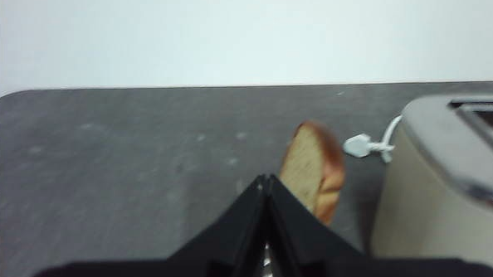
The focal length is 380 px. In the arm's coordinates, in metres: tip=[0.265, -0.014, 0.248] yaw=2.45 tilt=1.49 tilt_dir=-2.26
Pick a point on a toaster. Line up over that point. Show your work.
Toaster: pixel (451, 177)
Where the gripper would land: below the image
Gap right in the image ≈ 0.124 m
Gap up in the image ≈ 0.098 m
Image right, in the arm's axes = (cos(yaw), sin(yaw)) = (cos(2.45), sin(2.45)) = (-0.770, 0.638)
Image up, in the arm's axes = (-sin(yaw), cos(yaw)) = (-0.638, -0.770)
Move = gap right × image right + gap up × image up = 0.124 × (-0.770, 0.638) + 0.098 × (-0.638, -0.770) = (-0.158, 0.004) m
New position = tip + move = (0.265, -0.014) + (-0.158, 0.004) = (0.107, -0.010) m
Distance to move = √((-0.158)² + 0.004²) = 0.158 m
Already lined up (within 0.02 m)? 0.158 ≥ 0.02, so no
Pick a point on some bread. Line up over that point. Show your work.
Bread: pixel (314, 169)
Where the gripper would land: below the image
Gap right in the image ≈ 0.050 m
Gap up in the image ≈ 0.183 m
Image right, in the arm's axes = (cos(yaw), sin(yaw)) = (cos(2.45), sin(2.45)) = (-0.770, 0.638)
Image up, in the arm's axes = (-sin(yaw), cos(yaw)) = (-0.638, -0.770)
Move = gap right × image right + gap up × image up = 0.050 × (-0.770, 0.638) + 0.183 × (-0.638, -0.770) = (-0.155, -0.109) m
New position = tip + move = (0.265, -0.014) + (-0.155, -0.109) = (0.110, -0.123) m
Distance to move = √((-0.155)² + (-0.109)²) = 0.189 m
Already lined up (within 0.02 m)? 0.189 ≥ 0.02, so no
